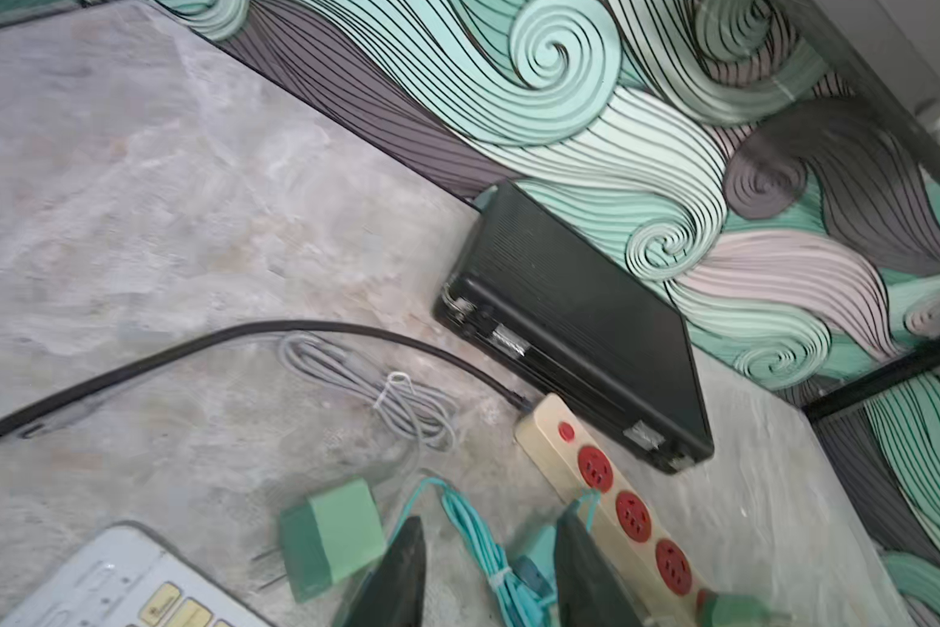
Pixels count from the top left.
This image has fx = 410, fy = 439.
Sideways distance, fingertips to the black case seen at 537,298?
Right by 0.042 meters
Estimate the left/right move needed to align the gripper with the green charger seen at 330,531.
Left by 0.083 meters
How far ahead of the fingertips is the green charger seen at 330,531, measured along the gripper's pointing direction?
0.074 meters
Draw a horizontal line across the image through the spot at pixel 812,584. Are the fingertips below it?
No
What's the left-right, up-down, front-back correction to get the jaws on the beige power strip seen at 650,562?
Right by 0.123 meters, down by 0.226 meters and forward by 0.131 meters
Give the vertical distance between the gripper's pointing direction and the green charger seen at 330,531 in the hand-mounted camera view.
Down by 0.109 meters
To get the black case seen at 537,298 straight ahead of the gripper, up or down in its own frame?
Down
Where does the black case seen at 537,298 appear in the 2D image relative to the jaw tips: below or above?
Above
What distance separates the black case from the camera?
0.373 meters
